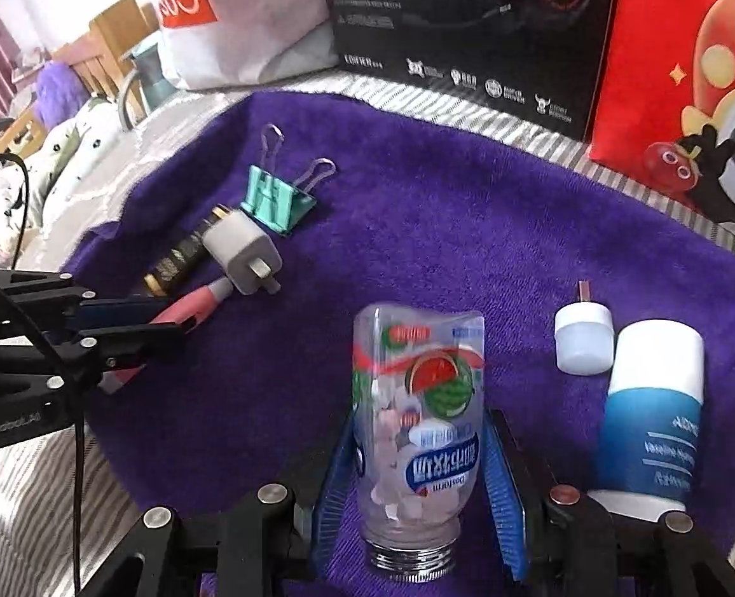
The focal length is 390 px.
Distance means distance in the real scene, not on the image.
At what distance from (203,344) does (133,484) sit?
7.6 centimetres

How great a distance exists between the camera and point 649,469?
0.274ft

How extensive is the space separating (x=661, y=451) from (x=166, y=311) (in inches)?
8.33

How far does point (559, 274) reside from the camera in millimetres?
156

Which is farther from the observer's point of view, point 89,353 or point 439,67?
point 439,67

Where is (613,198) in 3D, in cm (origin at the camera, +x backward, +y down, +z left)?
(-13.6, -4.3, -10.0)

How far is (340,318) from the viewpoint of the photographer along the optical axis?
0.559 ft

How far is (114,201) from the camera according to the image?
28.9 cm

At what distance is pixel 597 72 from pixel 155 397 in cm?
28.8

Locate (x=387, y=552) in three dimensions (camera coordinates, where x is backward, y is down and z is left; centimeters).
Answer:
(-9.1, 6.9, -0.3)

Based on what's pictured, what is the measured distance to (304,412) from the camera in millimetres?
152

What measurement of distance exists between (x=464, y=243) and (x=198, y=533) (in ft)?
0.510

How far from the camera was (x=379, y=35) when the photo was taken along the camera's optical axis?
0.798 ft

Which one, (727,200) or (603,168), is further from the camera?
(603,168)

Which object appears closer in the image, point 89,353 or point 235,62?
point 89,353

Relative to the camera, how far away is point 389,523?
9.2cm

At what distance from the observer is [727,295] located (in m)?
0.109

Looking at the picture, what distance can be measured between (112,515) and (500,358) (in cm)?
20.6

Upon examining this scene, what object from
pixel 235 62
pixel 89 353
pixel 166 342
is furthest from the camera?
pixel 235 62

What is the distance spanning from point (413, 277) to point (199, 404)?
0.376 ft

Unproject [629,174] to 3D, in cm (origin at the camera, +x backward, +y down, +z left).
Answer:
(-17.8, -7.4, -14.6)

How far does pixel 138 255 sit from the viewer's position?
214 mm

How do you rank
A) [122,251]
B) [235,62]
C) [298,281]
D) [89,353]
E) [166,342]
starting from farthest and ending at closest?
[235,62] → [122,251] → [298,281] → [166,342] → [89,353]
